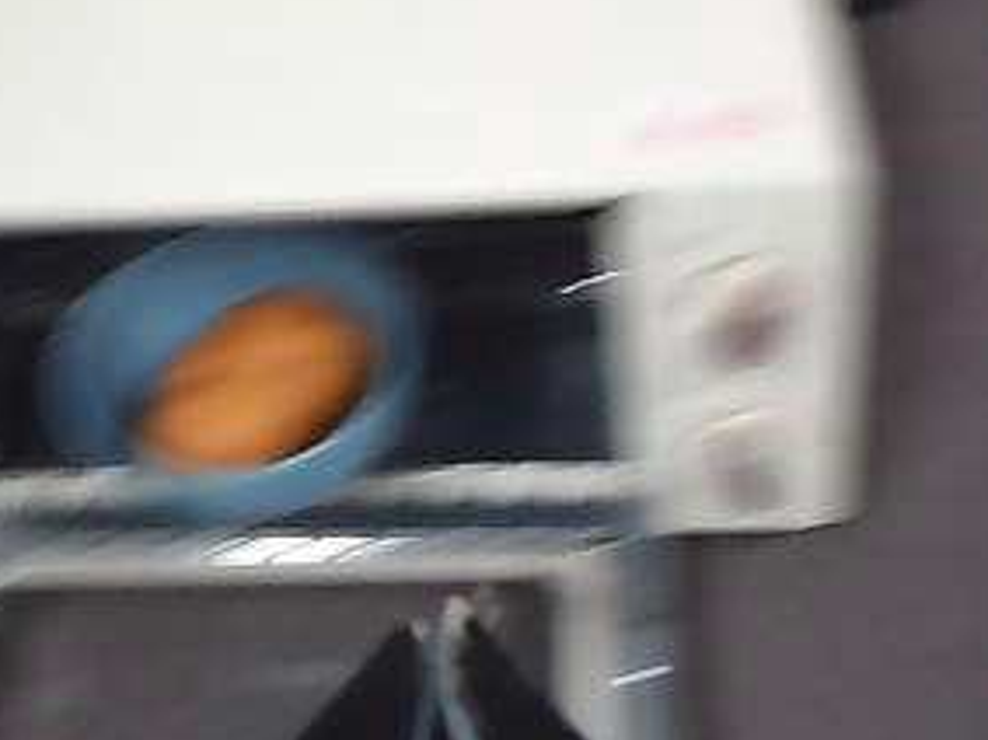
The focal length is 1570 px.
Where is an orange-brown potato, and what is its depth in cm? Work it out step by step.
Pixel: (270, 378)
Edge pixels: (172, 462), (343, 312)
Apparent size = √((343 − 172)² + (462 − 312)²) = 227 px
Actual size ≈ 7.8 cm
Distance = focal length × actual size ÷ apparent size = 1570 × 7.8 ÷ 227 = 53.9 cm
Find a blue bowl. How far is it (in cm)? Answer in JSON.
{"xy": [123, 329], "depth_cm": 56.7}
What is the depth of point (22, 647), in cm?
62.4
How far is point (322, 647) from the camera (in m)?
0.62
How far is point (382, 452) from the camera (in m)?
0.60
